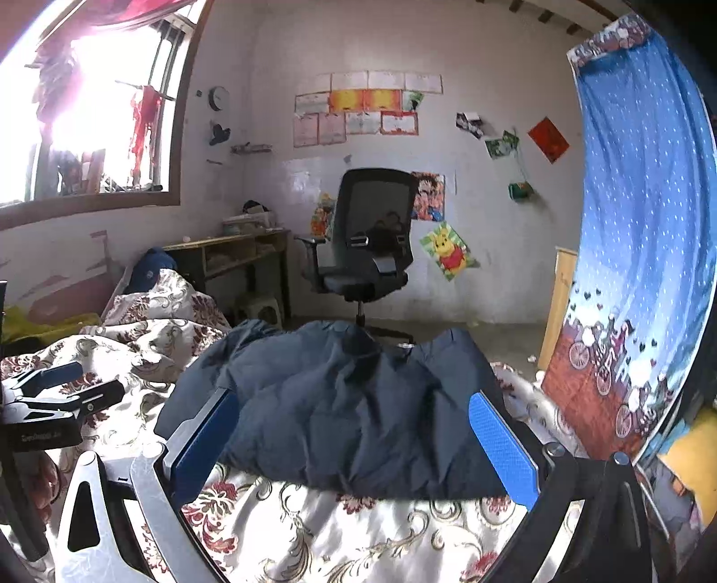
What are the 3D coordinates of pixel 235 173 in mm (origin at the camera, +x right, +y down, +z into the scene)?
(-879, -1021, 1716)

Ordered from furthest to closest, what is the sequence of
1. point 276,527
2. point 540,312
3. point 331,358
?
point 540,312, point 331,358, point 276,527

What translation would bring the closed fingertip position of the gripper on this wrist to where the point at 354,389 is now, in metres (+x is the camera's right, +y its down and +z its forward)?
(0.000, 0.065, 0.220)

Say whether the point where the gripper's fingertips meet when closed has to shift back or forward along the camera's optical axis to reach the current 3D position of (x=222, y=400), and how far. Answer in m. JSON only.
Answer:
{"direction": "back", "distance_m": 0.034}

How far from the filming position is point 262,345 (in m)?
0.43

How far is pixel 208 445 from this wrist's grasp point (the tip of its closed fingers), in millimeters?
73

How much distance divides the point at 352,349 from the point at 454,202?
1.76 m

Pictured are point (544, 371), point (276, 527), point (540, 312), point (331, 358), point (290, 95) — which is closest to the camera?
point (276, 527)

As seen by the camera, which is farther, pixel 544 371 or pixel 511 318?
pixel 511 318

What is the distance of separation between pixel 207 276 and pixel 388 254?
2.660ft

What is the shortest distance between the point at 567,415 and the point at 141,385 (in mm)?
1302

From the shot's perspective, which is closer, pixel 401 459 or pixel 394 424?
pixel 401 459

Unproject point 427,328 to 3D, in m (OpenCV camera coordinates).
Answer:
(0.530, 0.119, 1.945)

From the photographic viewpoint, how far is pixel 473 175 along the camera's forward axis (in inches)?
66.58

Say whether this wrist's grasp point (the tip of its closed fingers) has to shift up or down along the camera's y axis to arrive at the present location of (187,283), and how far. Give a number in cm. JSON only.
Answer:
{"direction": "up", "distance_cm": 13.5}

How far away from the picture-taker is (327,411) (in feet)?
1.06

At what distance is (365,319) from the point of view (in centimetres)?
210.8

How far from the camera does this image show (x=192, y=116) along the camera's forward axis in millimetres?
1116

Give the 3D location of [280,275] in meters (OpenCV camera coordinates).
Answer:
(-0.572, -0.284, 2.091)

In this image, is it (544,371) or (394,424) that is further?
(544,371)

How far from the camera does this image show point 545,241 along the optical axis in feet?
5.70

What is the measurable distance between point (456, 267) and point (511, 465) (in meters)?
2.02

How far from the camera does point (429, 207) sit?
182.1 cm

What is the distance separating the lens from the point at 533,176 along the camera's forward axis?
1.60 m

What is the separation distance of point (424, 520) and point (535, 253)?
2145 millimetres

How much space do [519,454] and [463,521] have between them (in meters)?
0.29

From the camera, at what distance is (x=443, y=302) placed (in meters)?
2.02
